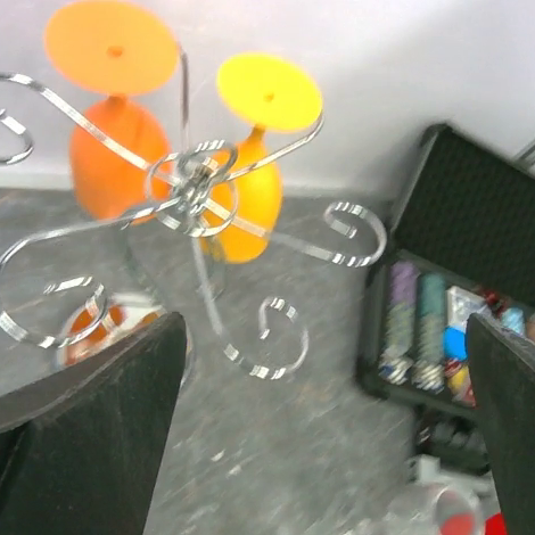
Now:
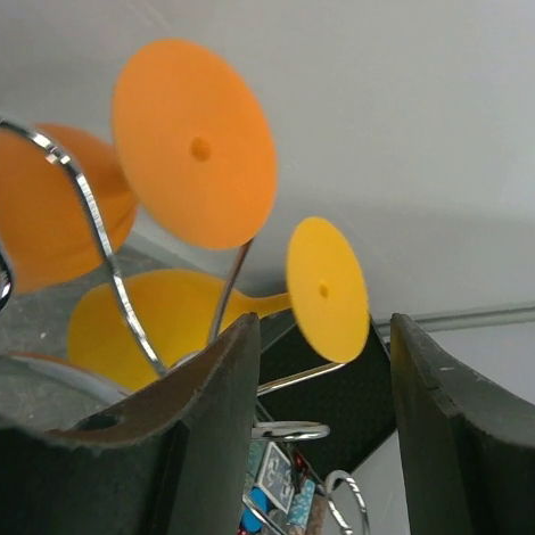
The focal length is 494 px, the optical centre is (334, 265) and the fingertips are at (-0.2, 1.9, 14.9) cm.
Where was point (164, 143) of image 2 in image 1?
[88, 58]
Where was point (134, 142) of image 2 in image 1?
[68, 64]
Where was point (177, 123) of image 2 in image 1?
[92, 44]
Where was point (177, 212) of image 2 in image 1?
[109, 87]
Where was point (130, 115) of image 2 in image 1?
[58, 53]
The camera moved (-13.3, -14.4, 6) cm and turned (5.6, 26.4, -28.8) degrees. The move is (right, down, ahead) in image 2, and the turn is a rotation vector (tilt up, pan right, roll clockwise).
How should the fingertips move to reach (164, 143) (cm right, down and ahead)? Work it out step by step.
Match in image 1: (88, 58)
Lens distortion: small
With the camera's turn undone = (88, 58) rotated by (-5.6, -26.4, 28.8) degrees = (-79, -135)
Shift in y = -135 - 143 = -278 px
Pixels from centre = -135 - 265 = -400 px
Depth = (focal length * move down - pixels from centre * move ahead) / shift = (494 * (-14.4) - (-400) * 6) / (-278) = (-7113.6 - (-2400)) / (-278) = -4713.6 / (-278) = 17.0 cm
Right of the camera = (x - centre x) * depth / focal length = (164 - 334) * 17.0 / 494 = -5.9 cm
Down from the camera = (y - centre y) * depth / focal length = (143 - 265) * 17.0 / 494 = -4.2 cm
Offset = (right, down, depth) - fingertips = (-5.9, -4.2, 17.0) - (-0.2, 1.9, 14.9) = (-5.7, -6.1, 2.1) cm
Between the fingers? no
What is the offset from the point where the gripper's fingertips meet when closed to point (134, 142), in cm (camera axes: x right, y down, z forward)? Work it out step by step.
Match in image 1: (68, 64)
Lens distortion: small
With the camera's turn undone = (68, 64) rotated by (-5.6, -26.4, 28.8) degrees = (-113, -150)
Shift in y = -150 - 142 = -292 px
Pixels from centre = -150 - 265 = -415 px
Depth = (focal length * move down - pixels from centre * move ahead) / shift = (494 * (-14.4) - (-415) * 6) / (-292) = (-7113.6 - (-2490)) / (-292) = -4623.6 / (-292) = 15.8 cm
Right of the camera = (x - centre x) * depth / focal length = (134 - 334) * 15.8 / 494 = -6.4 cm
Down from the camera = (y - centre y) * depth / focal length = (142 - 265) * 15.8 / 494 = -3.9 cm
Offset = (right, down, depth) - fingertips = (-6.4, -3.9, 15.8) - (-0.2, 1.9, 14.9) = (-6.2, -5.8, 0.9) cm
Between the fingers? no
